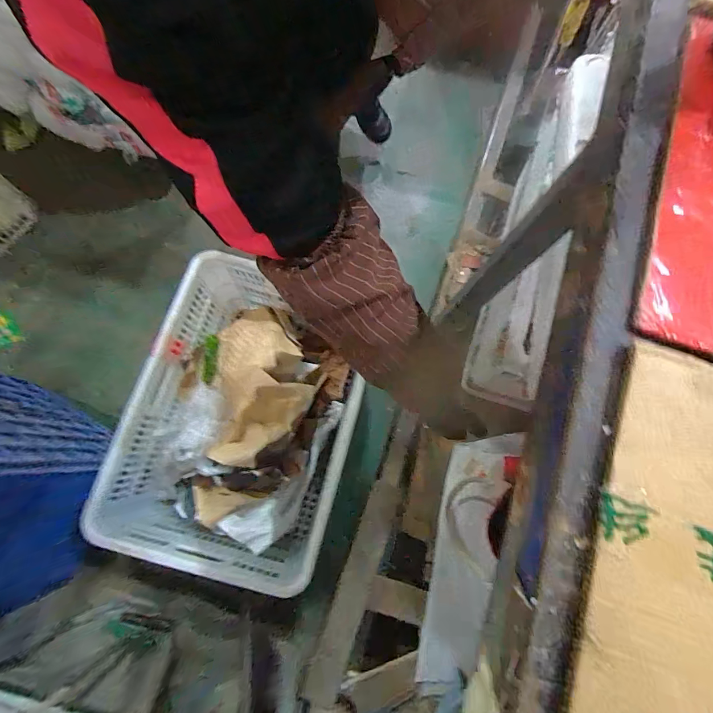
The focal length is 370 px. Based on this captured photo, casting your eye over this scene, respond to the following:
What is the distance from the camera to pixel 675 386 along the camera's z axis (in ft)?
0.729

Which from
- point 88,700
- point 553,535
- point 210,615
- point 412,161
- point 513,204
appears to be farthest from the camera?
point 412,161

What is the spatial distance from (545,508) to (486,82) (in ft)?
4.887

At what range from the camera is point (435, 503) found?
2.662ft

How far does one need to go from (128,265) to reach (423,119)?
1.147 meters

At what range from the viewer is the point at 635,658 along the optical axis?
0.185 m

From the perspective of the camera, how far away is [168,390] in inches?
32.23

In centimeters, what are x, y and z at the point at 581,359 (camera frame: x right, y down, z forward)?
(14.4, 0.2, 23.8)

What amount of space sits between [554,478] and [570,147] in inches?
23.35

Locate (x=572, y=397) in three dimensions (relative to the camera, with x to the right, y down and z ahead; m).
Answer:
(0.135, 0.025, 0.233)

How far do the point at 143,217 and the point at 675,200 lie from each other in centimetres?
138.3

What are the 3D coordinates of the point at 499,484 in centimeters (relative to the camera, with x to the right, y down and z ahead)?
(28.1, 25.3, 73.2)

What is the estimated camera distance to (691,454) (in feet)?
0.696

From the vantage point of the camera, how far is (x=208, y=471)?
76.3 cm

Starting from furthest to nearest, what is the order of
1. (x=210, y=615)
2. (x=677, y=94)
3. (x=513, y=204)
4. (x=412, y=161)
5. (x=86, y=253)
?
1. (x=412, y=161)
2. (x=86, y=253)
3. (x=513, y=204)
4. (x=210, y=615)
5. (x=677, y=94)

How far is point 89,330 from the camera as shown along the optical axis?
1.239 meters

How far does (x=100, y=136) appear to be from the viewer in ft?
3.159

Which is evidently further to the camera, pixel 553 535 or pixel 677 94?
pixel 677 94

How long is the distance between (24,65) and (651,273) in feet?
4.069

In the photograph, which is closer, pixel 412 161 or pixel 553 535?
pixel 553 535

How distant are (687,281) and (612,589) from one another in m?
0.199

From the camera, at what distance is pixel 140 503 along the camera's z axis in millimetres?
756
